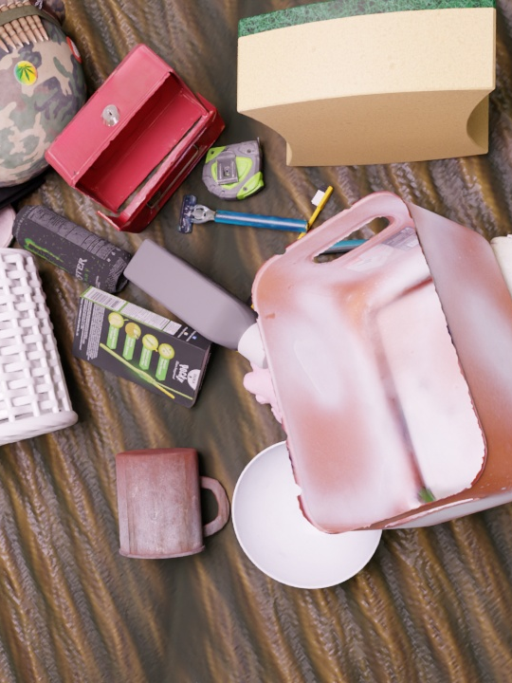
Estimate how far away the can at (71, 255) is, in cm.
96.0
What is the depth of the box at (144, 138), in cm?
90.3
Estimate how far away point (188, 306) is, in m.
0.853
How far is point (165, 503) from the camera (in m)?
0.867
